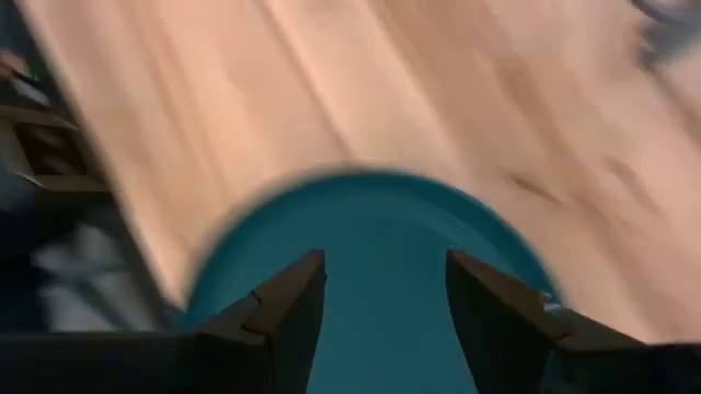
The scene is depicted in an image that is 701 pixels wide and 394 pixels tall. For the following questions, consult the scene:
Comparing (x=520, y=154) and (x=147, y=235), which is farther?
(x=147, y=235)

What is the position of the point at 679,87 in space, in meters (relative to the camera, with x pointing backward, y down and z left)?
(-0.175, -0.055, -0.164)

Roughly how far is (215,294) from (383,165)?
124 millimetres

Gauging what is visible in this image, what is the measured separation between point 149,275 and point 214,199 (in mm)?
70

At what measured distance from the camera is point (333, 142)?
0.677 feet

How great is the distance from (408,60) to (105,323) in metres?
0.257

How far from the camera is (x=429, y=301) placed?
196 mm

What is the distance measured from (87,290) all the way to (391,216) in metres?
0.212

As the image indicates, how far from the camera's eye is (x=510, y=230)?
0.168m

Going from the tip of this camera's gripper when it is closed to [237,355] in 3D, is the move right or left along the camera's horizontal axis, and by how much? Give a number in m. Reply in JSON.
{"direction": "left", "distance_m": 0.024}

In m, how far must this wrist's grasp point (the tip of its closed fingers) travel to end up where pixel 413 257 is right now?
0.091

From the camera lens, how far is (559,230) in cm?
18.6

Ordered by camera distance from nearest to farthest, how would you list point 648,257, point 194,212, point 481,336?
point 481,336
point 648,257
point 194,212

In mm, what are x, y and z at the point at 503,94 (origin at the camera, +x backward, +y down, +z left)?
(-190, -56, -81)

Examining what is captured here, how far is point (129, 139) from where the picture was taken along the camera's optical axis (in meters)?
0.229

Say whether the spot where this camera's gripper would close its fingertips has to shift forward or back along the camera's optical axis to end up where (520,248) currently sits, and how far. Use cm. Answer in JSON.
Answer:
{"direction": "forward", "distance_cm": 6.1}

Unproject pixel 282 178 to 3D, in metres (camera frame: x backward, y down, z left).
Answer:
(-0.212, -0.011, 0.042)

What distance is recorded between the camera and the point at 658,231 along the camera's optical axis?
18.0cm

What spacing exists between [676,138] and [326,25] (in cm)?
19.3

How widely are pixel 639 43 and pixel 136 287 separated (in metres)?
0.326

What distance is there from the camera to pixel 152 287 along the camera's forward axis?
0.764ft

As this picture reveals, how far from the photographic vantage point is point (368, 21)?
202 mm

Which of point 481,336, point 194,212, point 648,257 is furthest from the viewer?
point 194,212

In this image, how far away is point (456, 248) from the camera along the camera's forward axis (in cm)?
19.0

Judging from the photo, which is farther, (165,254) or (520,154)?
(165,254)

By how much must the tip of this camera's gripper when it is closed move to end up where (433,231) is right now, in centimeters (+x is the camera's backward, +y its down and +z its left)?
(-8.2, 0.0, -3.3)

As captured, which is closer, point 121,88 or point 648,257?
point 648,257
